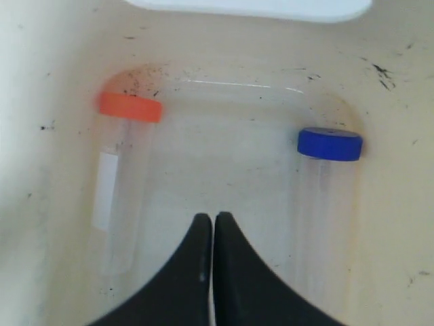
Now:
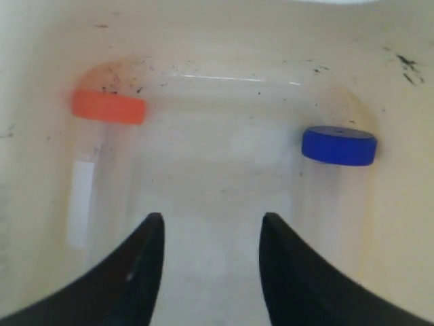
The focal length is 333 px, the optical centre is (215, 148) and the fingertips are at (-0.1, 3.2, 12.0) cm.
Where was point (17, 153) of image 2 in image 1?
[56, 144]
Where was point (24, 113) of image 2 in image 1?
[62, 110]
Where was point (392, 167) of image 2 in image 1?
[375, 162]
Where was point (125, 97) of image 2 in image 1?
[144, 99]
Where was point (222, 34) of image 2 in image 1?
[229, 45]
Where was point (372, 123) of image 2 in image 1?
[359, 125]
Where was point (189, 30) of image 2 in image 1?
[201, 42]
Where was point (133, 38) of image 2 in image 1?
[154, 48]
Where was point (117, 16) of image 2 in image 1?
[144, 30]
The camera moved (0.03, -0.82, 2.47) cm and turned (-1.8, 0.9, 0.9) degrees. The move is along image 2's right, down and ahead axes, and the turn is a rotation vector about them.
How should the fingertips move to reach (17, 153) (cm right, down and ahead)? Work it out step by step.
Same point in image 1: (56, 144)
Lens distortion: small
Without the rotation = (56, 144) rotated by (1.8, -0.9, -0.9) degrees = (49, 136)
Shift in x = 49 - 17 = 32 px
Pixels from centre = 49 - 215 = -166 px
Depth = (focal length × move right - pixels from centre × move ahead) / shift = (333 × 0.03 - (-166) × 2.47) / 32 = (9.99 - (-410.02)) / 32 = 420.01 / 32 = 13.1 cm
Right of the camera = (x - centre x) × depth / focal length = (17 - 215) × 13.1 / 333 = -7.8 cm
Down from the camera = (y - centre y) × depth / focal length = (153 - 148) × 13.1 / 333 = 0.2 cm
Offset = (right, down, depth) - fingertips = (-7.8, 0.2, 13.1) - (-0.1, 3.2, 12.0) = (-7.7, -3.0, 1.1) cm
If I closed now, would that point be between the fingertips? no
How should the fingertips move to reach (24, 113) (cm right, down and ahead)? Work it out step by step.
Same point in image 1: (62, 110)
Lens distortion: small
Without the rotation = (62, 110) rotated by (1.8, -0.9, -0.9) degrees = (54, 102)
Shift in x = 54 - 24 = 30 px
Pixels from centre = 54 - 215 = -161 px
Depth = (focal length × move right - pixels from centre × move ahead) / shift = (333 × 0.03 - (-161) × 2.47) / 30 = (9.99 - (-397.67)) / 30 = 407.66 / 30 = 13.6 cm
Right of the camera = (x - centre x) × depth / focal length = (24 - 215) × 13.6 / 333 = -7.8 cm
Down from the camera = (y - centre y) × depth / focal length = (113 - 148) × 13.6 / 333 = -1.4 cm
Offset = (right, down, depth) - fingertips = (-7.8, -1.4, 13.6) - (-0.1, 3.2, 12.0) = (-7.7, -4.6, 1.6) cm
If I closed now, would that point be between the fingertips? no
